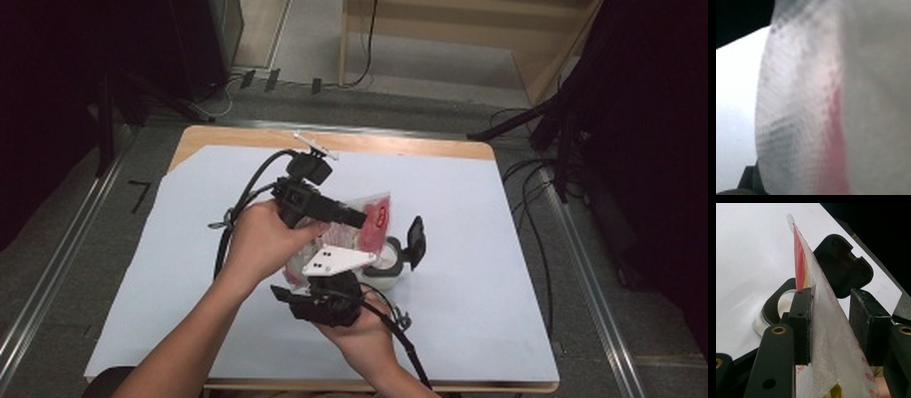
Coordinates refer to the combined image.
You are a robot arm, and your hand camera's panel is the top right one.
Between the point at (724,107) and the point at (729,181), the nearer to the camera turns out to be the point at (729,181).
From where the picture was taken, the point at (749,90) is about 334 millimetres away.
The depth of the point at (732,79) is 351 millimetres.
